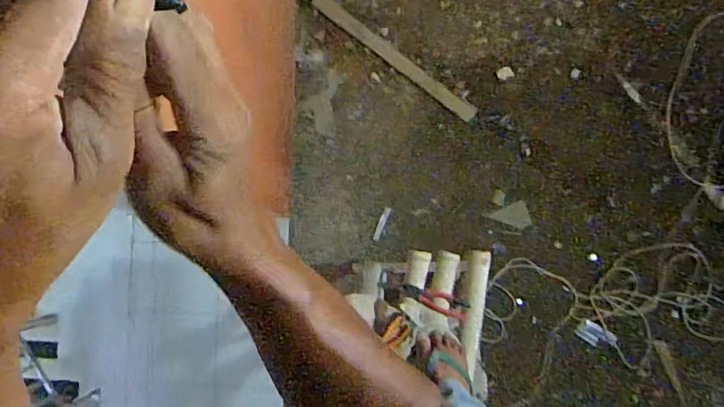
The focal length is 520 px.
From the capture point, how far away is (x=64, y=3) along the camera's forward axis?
159mm

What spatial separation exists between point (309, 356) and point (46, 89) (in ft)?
0.768

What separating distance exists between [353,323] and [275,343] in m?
0.056

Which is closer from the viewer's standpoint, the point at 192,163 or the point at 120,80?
the point at 120,80

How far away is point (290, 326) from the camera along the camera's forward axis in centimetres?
32.7

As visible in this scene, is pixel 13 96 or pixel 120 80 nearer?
pixel 13 96

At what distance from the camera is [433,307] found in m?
1.253

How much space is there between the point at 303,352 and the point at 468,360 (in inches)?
37.84

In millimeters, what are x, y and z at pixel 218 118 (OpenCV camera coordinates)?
(-67, -39, 243)

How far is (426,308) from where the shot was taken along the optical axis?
1244mm

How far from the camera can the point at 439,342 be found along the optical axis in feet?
3.998

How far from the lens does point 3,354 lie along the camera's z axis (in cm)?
27.5

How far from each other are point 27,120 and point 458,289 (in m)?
1.173

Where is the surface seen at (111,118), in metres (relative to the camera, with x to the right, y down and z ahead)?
(-0.084, -0.028, 0.175)

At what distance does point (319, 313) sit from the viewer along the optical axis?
1.084 feet

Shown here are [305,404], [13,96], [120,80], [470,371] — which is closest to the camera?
[13,96]

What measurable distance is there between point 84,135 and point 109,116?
0.40 inches

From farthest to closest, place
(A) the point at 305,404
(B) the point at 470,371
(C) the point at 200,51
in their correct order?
(B) the point at 470,371
(A) the point at 305,404
(C) the point at 200,51

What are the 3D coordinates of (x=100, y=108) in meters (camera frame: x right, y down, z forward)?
(-0.086, -0.031, 0.172)

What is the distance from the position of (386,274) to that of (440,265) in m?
0.134

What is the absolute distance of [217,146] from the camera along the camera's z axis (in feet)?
0.795

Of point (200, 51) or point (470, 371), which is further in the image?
point (470, 371)

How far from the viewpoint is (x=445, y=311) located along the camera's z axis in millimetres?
1250
